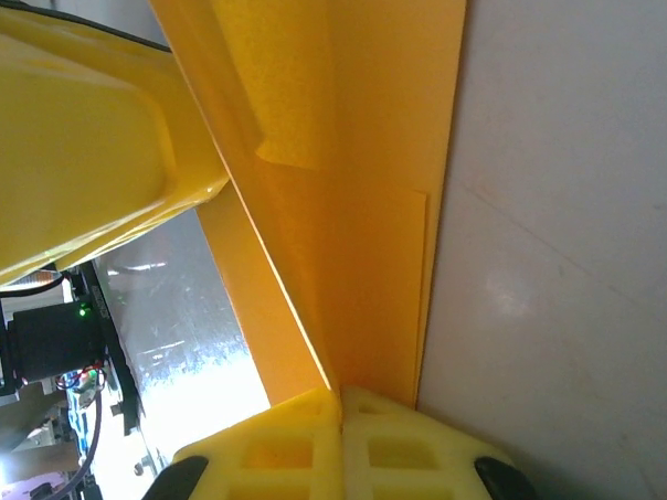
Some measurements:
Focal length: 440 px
What's the as-the-crow-flies distance from the point at <341, 219> to the point at <103, 304>? In m, please. Answer in a sentence. My estimate is 0.370 m.
Report the depth value at the point at <310, 115>. In m, please. Tell me briefly. About 0.080 m.
dist the point at <243, 315> to the point at <472, 254>? In m, please. Tell me briefly. Best guess: 0.080 m.
what is distance of the point at <103, 304> to the camera
In m, please. Tell me briefly. Roughly 0.386 m from the viewpoint.
What depth would a depth sensor at the camera report for the point at <243, 315>? In m, please. Tell me briefly. 0.129 m or so.
Quick check: how far is the point at <442, 70> from the point at <528, 433>? In m, please. Tell me briefly. Just about 0.056 m.
Estimate depth: the point at <472, 254>. In m, please. Tell me briefly. 0.068 m or so.
